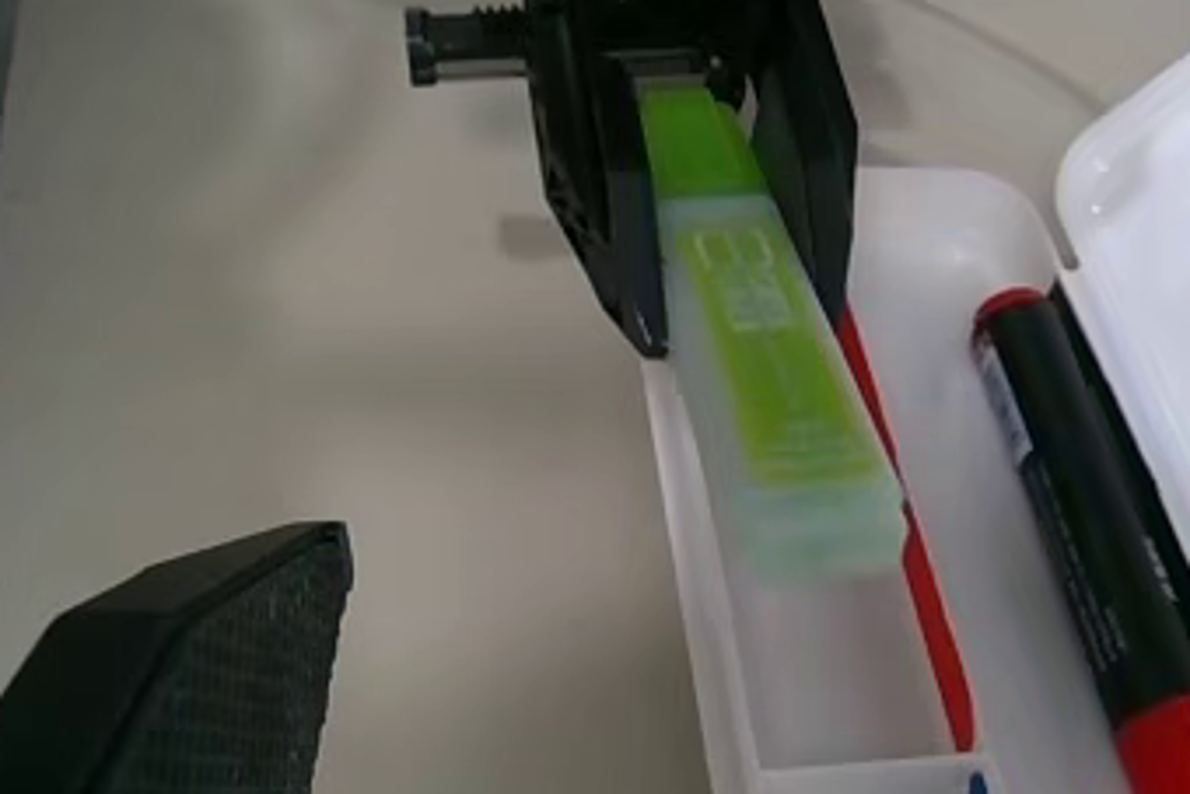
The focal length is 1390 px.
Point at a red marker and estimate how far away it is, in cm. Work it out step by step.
Pixel: (1125, 603)
Endpoints: (1078, 629), (1173, 592)
Size in the image = √((1173 - 1078)² + (629 - 592)²) = 102 px
True size ≈ 1.8 cm
Distance = focal length · true size / size in the image = 1390 · 1.8 / 102 = 24.5 cm
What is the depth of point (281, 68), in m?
0.324
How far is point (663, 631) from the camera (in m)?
0.237
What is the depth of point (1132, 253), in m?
0.294
